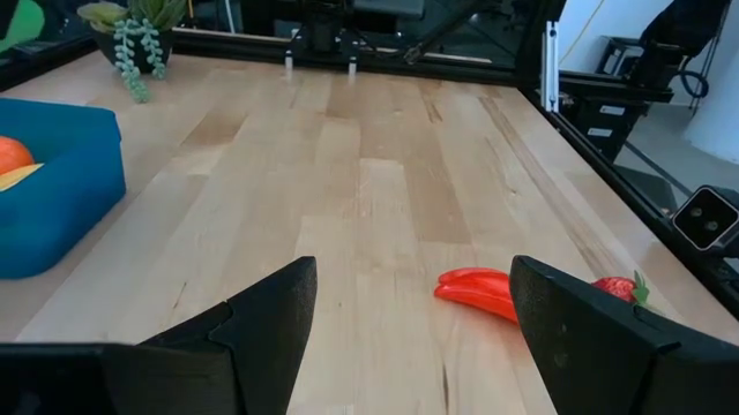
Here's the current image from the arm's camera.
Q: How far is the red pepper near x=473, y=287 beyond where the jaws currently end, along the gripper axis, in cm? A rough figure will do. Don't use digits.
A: Twelve centimetres.
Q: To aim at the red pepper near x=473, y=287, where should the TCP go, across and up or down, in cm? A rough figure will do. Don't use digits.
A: Six centimetres to the right; seven centimetres down.
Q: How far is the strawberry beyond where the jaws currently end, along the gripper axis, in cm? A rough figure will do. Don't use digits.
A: Eleven centimetres.
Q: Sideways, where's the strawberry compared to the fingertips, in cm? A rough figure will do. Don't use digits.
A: Fifteen centimetres to the right.
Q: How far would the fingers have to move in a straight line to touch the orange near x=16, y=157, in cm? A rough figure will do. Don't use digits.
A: Thirty-three centimetres.
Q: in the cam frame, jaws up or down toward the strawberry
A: Down.
